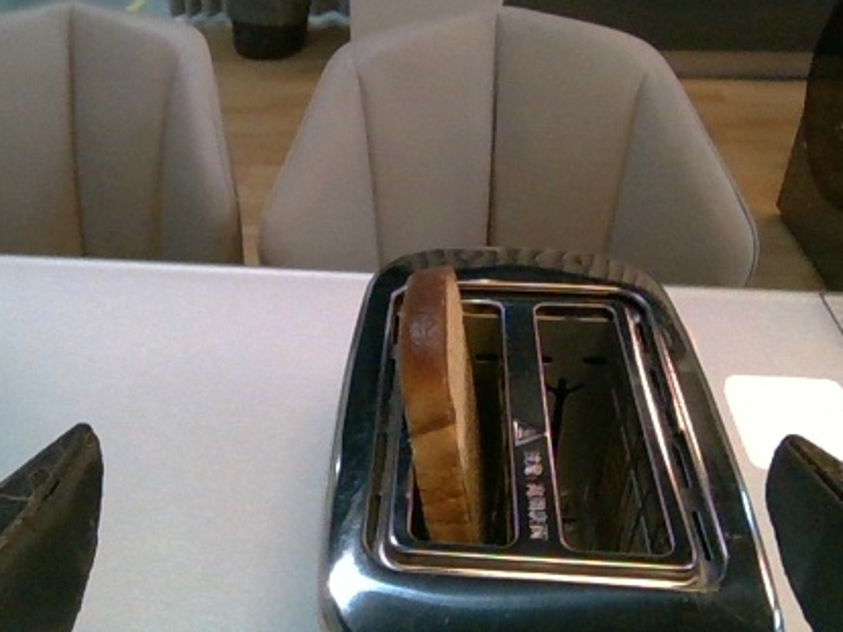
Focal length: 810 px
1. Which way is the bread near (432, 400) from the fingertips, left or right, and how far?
0.015 m to the right
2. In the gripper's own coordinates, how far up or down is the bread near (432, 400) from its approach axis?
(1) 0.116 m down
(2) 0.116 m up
1
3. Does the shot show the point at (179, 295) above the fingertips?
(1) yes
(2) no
1
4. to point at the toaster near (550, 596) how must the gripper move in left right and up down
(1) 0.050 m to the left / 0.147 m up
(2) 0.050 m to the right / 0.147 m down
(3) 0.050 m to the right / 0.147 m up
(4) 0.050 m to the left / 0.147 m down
2
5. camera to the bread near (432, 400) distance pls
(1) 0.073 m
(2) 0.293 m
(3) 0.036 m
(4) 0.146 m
2
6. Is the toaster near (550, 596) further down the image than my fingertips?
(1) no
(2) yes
2
